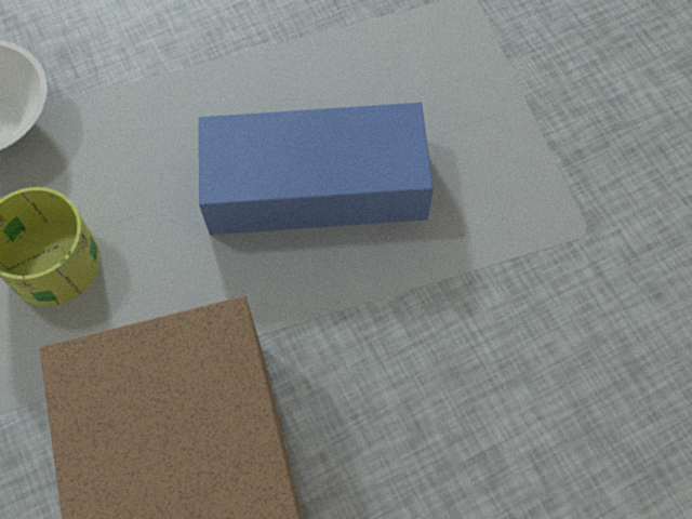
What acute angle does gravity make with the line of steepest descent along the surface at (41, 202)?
approx. 0 deg

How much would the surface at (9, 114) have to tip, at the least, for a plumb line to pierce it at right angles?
approx. 1 deg

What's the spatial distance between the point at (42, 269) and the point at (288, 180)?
approx. 18cm

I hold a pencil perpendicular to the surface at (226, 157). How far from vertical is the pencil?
approx. 0 deg

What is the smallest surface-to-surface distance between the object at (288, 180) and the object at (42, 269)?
approx. 7cm

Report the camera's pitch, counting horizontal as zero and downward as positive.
approx. 66 deg

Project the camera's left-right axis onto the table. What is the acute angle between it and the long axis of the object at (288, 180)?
approx. 4 deg

